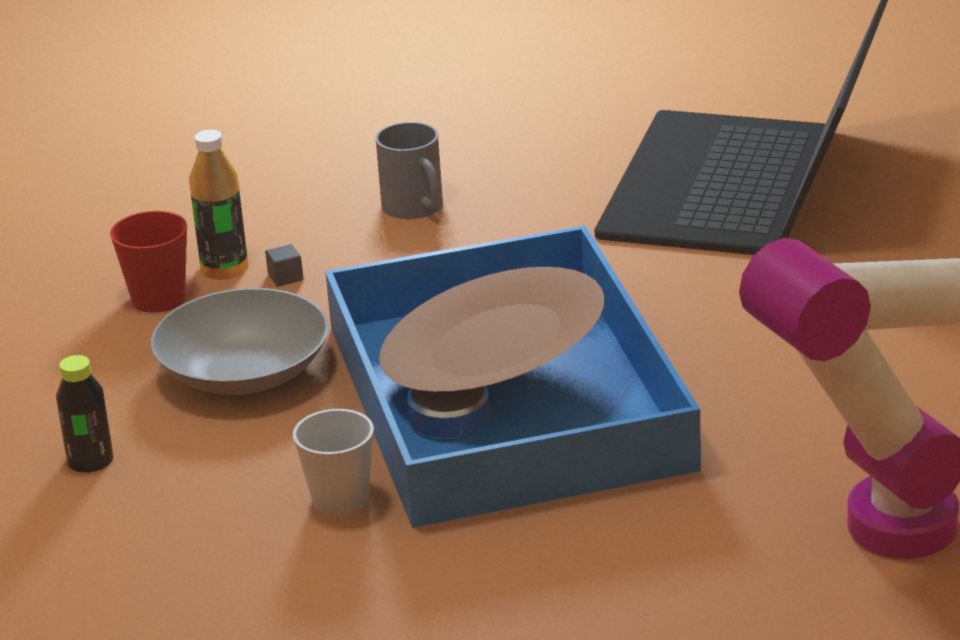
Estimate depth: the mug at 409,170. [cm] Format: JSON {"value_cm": 295}
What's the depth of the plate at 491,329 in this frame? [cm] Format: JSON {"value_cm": 265}
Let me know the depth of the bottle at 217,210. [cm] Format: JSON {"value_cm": 283}
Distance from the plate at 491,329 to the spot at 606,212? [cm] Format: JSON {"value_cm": 35}
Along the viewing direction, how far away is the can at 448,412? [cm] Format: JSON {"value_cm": 254}
